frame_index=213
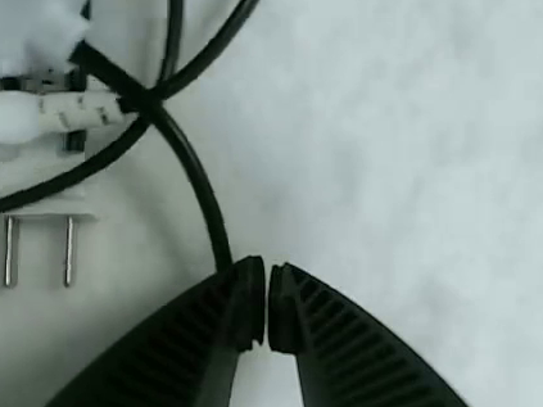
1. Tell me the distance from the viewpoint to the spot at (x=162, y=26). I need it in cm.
Around 14.2 cm.
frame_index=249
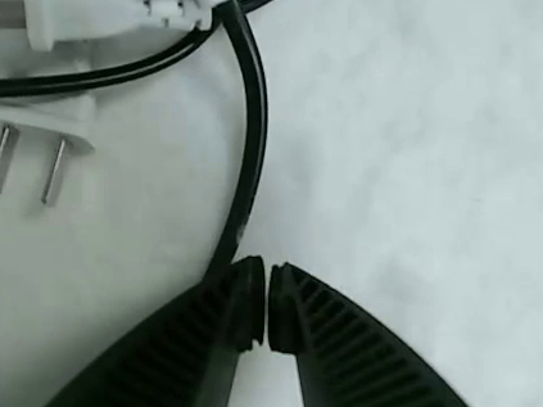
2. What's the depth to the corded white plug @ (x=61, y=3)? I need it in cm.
Around 11.7 cm.
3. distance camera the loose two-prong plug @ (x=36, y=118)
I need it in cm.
Around 13.4 cm.
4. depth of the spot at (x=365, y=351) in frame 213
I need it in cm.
Around 10.0 cm.
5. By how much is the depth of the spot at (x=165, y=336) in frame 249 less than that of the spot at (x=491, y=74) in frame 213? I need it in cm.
3.5 cm.
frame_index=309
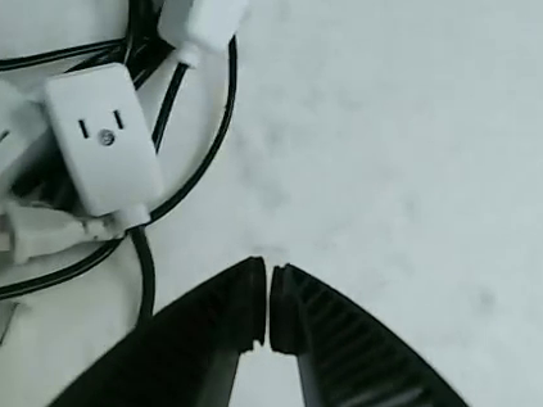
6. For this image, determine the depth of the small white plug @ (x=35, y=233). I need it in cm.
Around 19.7 cm.
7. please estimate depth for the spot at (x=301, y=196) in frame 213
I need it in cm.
Around 13.9 cm.
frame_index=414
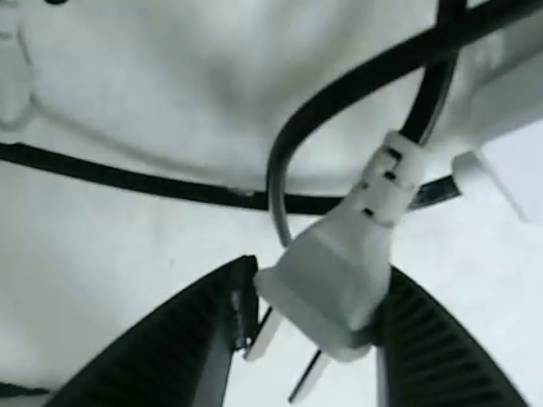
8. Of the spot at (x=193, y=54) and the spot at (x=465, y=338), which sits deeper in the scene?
The spot at (x=193, y=54).
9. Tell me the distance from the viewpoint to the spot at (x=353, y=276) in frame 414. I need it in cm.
Around 10.7 cm.
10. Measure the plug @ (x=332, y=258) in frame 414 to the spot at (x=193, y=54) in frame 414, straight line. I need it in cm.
Around 5.3 cm.
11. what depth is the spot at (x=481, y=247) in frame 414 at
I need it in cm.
Around 14.6 cm.
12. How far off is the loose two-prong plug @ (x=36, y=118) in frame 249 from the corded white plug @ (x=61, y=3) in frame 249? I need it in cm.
Around 2.9 cm.
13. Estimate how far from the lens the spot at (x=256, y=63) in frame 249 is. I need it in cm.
Around 13.1 cm.
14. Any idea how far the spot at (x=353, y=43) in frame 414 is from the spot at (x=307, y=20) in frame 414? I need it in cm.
Around 1.0 cm.
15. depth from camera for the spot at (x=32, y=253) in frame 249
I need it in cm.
Around 13.8 cm.
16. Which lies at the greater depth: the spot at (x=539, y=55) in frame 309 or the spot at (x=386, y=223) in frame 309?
The spot at (x=539, y=55) in frame 309.
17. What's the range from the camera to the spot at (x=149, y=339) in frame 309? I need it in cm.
Around 10.5 cm.
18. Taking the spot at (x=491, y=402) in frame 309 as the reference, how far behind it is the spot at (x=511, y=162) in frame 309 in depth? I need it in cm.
Around 3.6 cm.
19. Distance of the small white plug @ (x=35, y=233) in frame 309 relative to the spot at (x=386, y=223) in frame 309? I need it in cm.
Around 13.6 cm.
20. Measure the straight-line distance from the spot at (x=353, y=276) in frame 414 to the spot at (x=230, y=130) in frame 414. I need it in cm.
Around 4.9 cm.
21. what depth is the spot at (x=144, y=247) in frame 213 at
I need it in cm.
Around 13.8 cm.
